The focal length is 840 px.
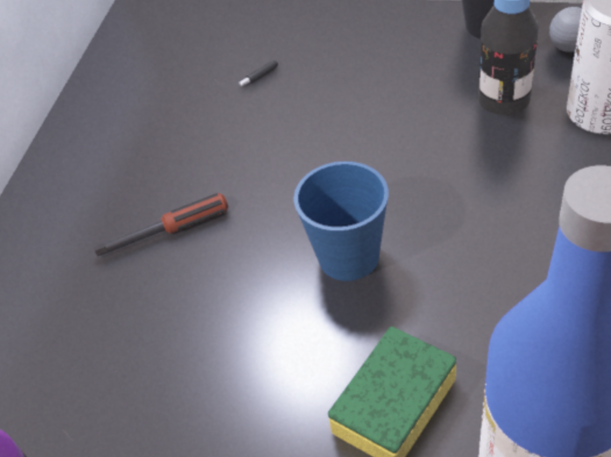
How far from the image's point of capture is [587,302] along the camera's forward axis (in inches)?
13.58

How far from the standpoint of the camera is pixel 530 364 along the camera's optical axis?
37.8 centimetres

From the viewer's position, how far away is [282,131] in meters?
0.817

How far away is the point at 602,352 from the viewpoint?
362 mm

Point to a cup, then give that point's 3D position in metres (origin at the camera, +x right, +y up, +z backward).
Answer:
(343, 206), at (0.032, 0.018, -0.697)

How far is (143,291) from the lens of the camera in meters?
0.706

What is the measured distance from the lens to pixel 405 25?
90.7 cm

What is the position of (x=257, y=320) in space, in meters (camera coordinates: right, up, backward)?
(-0.038, -0.074, -0.671)

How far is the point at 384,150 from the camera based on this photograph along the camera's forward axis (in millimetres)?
783

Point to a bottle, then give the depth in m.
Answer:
(508,50), 0.741 m

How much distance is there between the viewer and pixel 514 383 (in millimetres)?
387

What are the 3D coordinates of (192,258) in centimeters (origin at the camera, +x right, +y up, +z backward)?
(-9.7, -2.6, -72.3)
